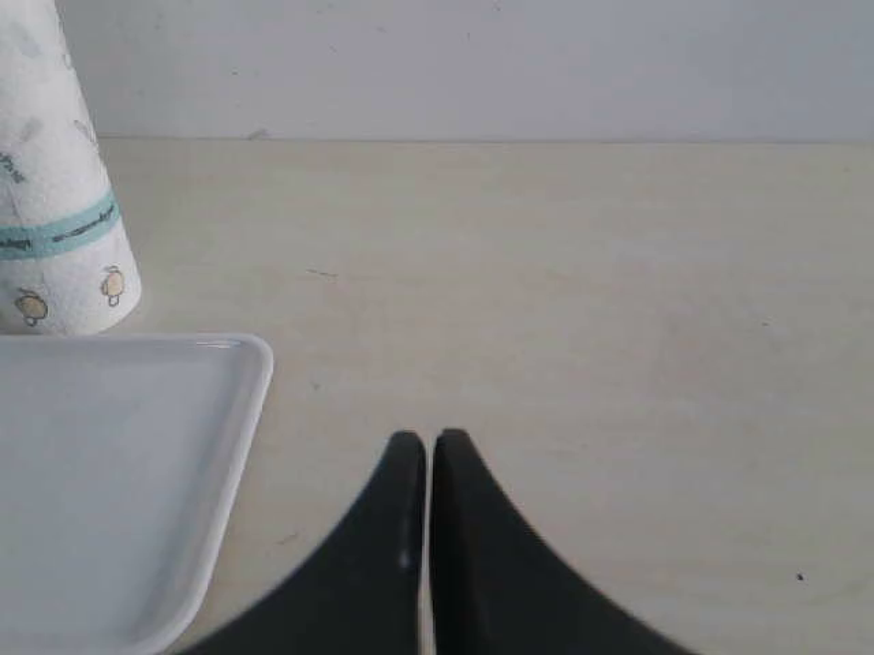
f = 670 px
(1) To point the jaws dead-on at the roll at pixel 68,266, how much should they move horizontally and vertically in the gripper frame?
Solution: 21.0 centimetres left; 4.8 centimetres down
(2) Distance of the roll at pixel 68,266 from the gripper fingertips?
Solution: roughly 35.2 centimetres
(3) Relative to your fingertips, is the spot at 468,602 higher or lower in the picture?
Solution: lower
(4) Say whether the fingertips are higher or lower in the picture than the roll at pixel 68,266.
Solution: lower
